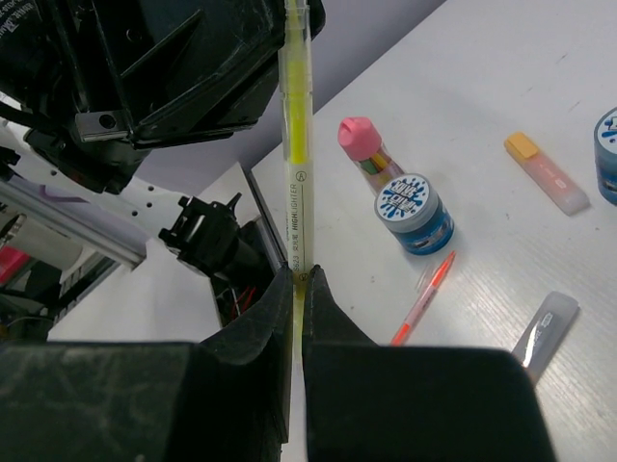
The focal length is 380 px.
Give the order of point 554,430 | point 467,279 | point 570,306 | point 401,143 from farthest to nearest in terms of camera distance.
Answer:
point 401,143
point 467,279
point 570,306
point 554,430

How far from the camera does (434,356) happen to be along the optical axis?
1.31 inches

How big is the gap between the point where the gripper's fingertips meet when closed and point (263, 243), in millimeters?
435

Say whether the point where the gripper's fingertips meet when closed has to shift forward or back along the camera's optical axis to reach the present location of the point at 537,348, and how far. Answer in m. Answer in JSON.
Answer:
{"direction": "forward", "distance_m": 0.152}

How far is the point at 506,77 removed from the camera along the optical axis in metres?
0.49

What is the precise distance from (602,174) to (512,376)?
1.230 ft

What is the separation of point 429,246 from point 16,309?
2.60 meters

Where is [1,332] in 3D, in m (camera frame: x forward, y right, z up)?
(2.038, -1.718, -0.569)

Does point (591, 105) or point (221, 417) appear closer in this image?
point (221, 417)

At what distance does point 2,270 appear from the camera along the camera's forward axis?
1188 mm

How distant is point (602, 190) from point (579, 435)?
0.21 metres

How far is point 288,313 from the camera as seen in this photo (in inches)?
3.96

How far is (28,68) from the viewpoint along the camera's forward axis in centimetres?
19.8

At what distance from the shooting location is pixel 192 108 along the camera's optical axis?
0.13 m

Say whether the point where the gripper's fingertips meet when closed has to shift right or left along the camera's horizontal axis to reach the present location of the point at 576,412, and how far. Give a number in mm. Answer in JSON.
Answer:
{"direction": "right", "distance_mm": 198}

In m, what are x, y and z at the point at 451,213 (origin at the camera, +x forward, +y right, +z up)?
(0.430, 0.153, 0.017)

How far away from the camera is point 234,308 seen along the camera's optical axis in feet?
1.77

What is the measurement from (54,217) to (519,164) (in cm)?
74.7

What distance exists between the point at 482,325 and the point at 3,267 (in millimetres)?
1422

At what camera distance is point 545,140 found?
0.41 m

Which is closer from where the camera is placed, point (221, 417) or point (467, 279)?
point (221, 417)

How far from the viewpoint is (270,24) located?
0.10 meters

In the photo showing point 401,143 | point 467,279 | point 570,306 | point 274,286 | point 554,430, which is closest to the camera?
point 274,286

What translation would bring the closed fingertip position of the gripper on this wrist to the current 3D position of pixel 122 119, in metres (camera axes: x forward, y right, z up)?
(0.005, -0.074, 0.064)

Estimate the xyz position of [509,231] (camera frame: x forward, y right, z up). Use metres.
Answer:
(0.379, 0.194, -0.003)

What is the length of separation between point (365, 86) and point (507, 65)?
0.24 m

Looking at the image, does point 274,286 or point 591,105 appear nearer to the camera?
point 274,286
